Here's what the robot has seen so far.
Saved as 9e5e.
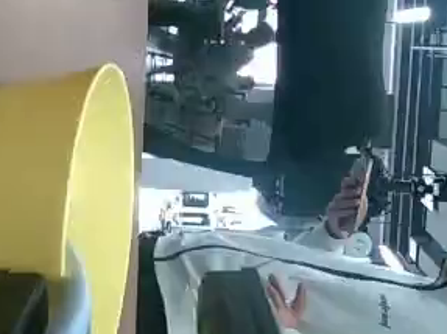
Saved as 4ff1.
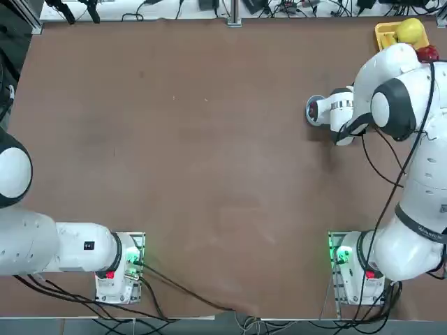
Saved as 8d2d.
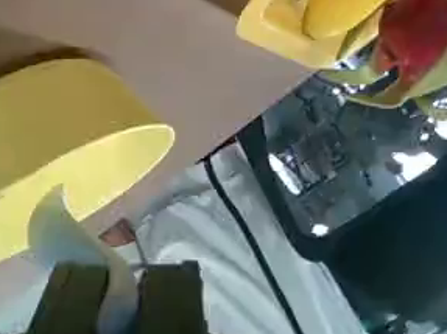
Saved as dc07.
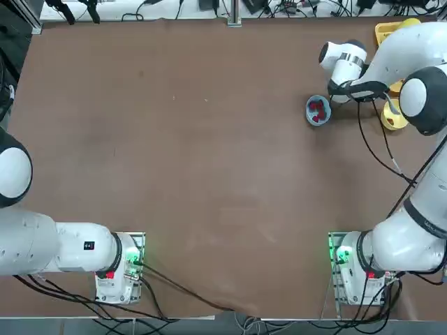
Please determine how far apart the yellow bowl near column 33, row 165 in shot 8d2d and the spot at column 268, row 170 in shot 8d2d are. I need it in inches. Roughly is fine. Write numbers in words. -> Thirty-nine inches.
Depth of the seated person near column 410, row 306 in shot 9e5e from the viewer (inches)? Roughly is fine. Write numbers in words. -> Forty-five inches.
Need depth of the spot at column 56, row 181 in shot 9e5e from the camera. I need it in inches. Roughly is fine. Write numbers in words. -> Seven inches.
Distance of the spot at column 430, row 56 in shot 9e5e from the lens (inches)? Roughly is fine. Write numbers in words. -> Two hundred fifty-three inches.
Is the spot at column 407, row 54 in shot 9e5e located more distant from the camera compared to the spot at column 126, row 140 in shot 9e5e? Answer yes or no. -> Yes.
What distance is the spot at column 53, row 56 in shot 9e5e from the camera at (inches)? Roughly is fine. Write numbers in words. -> Twelve inches.
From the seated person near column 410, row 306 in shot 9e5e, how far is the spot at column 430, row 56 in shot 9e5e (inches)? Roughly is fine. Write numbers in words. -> Two hundred twenty-seven inches.
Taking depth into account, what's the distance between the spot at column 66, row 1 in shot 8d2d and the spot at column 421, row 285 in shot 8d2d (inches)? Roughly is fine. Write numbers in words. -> Forty-two inches.
